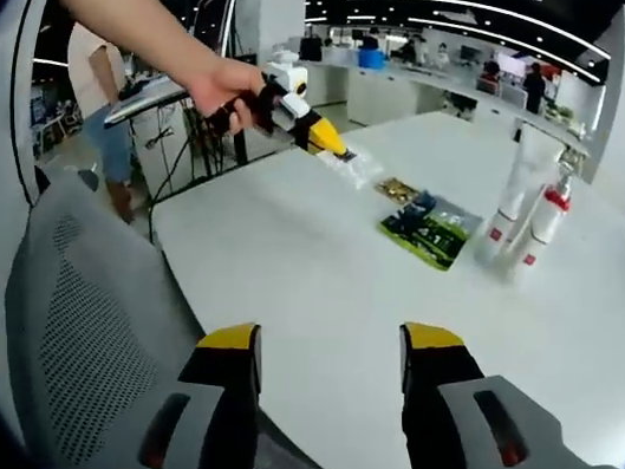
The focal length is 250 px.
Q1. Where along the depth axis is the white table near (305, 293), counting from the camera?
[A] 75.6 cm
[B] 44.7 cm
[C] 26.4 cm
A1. [C] 26.4 cm

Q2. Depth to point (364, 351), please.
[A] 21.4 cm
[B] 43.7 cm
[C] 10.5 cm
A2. [A] 21.4 cm

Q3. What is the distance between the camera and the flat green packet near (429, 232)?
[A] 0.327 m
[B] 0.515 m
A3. [A] 0.327 m

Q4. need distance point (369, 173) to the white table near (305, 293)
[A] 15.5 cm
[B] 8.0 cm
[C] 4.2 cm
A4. [A] 15.5 cm

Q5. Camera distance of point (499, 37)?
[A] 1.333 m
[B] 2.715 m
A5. [B] 2.715 m

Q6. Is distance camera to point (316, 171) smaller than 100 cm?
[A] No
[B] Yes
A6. [B] Yes

